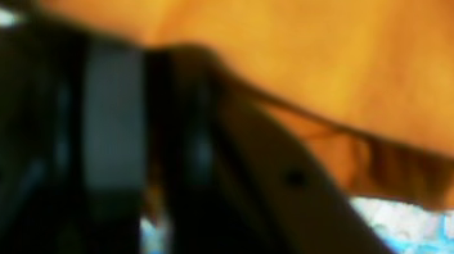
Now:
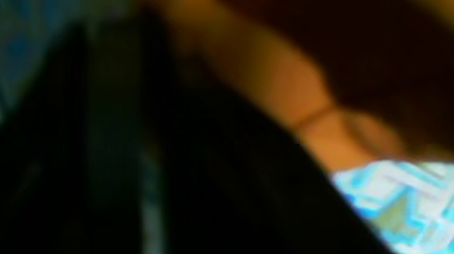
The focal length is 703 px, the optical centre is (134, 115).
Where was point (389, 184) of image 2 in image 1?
out of view
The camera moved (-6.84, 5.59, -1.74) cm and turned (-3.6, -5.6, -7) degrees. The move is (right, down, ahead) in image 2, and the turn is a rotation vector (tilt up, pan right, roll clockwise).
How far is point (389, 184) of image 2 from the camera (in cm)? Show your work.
Same point in image 1: out of view, so can't triangulate
Depth ≈ 19.1 cm
